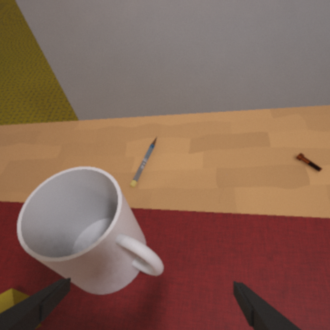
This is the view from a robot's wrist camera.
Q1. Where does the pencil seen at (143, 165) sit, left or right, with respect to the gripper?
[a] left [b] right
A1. a

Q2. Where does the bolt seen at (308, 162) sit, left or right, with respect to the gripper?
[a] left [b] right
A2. b

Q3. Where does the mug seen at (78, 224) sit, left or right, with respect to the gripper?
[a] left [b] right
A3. a

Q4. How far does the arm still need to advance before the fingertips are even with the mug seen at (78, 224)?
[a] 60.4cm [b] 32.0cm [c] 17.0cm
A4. c

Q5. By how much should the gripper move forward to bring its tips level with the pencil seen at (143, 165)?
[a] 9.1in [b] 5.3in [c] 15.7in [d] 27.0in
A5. a

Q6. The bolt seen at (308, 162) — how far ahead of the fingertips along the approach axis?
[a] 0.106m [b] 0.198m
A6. b

